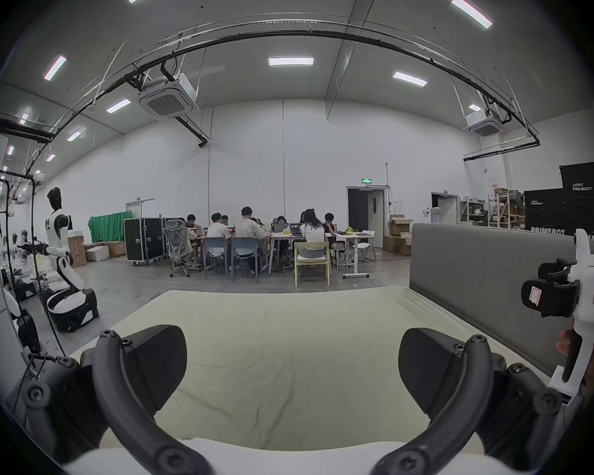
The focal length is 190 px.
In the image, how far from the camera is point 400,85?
14.325ft

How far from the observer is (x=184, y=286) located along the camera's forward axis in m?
2.81

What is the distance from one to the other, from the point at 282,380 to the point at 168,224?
12.111 ft

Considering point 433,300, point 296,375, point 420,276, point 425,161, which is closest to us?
point 296,375

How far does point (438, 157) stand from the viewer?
6133 mm

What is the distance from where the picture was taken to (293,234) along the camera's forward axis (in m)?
3.65

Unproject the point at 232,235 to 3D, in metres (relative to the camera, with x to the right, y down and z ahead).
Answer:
(-1.251, -0.046, 3.584)

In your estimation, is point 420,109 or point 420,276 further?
point 420,109

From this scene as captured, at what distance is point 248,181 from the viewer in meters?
5.90

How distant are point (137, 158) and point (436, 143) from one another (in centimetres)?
1245.9

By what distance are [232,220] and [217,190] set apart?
1.14 m

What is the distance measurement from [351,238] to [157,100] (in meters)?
4.27

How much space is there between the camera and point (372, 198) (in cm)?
675.4

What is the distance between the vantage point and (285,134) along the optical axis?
5.81m

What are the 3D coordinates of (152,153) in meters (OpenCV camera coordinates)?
(-5.640, -3.289, 5.546)

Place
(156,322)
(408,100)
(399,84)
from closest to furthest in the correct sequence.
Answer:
(156,322) < (399,84) < (408,100)

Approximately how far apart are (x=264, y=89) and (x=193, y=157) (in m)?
3.39

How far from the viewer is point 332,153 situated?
5.94m

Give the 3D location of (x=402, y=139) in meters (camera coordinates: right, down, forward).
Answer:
(4.057, -3.753, 5.990)

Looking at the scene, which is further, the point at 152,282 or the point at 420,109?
the point at 420,109

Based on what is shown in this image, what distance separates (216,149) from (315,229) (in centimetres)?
504.6

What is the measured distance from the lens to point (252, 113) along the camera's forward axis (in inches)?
223.10
